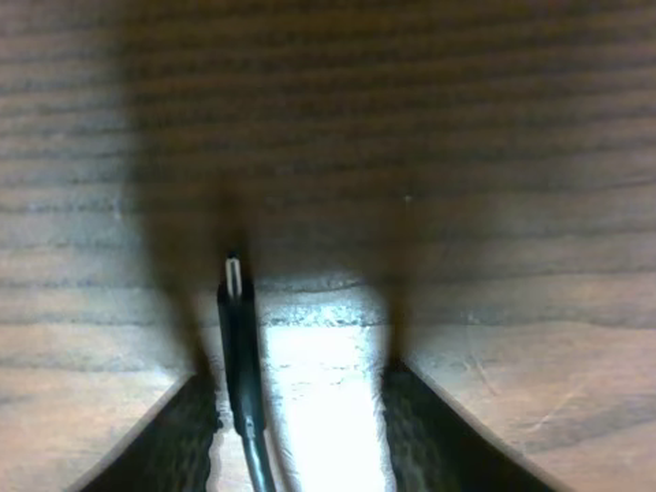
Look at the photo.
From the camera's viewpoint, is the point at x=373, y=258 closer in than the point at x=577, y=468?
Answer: yes
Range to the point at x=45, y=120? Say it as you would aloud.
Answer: sixty-six millimetres
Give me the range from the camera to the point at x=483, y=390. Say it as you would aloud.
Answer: ninety-nine millimetres
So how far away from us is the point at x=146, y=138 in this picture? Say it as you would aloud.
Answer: sixty-nine millimetres
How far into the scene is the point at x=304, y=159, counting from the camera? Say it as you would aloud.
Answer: seventy-three millimetres
